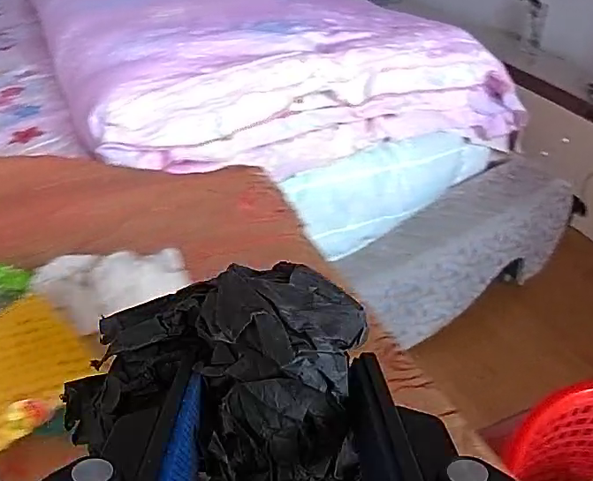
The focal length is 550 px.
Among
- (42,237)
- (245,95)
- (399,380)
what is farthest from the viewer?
(245,95)

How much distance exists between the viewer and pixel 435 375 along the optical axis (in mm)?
1047

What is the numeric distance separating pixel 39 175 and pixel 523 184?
3.268ft

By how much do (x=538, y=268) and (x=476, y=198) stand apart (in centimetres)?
35.5

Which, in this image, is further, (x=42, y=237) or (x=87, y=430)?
(x=42, y=237)

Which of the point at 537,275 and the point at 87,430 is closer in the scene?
the point at 87,430

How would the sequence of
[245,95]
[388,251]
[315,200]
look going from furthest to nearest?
[388,251] → [315,200] → [245,95]

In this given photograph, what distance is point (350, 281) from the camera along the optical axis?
2.908 ft

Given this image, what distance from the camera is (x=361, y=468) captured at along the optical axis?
9.2 centimetres

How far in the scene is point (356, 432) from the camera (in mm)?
97

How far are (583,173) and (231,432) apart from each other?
1.672 m

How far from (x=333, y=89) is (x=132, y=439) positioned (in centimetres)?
78.1

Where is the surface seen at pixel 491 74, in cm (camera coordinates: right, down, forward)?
(39.3, -33.2, 101.2)

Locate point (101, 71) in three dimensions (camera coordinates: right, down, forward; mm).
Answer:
(-277, -243, 718)

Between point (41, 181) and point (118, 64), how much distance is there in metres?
0.367

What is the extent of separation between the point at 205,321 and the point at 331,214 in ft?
2.507

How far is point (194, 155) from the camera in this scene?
0.714 meters

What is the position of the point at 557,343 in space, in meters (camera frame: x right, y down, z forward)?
(0.599, 0.236, 1.137)

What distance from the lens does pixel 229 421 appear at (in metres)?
0.099

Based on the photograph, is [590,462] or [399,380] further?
[590,462]

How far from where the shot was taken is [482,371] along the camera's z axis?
3.490ft

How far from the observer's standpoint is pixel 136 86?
2.218 feet

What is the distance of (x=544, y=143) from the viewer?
1583 millimetres
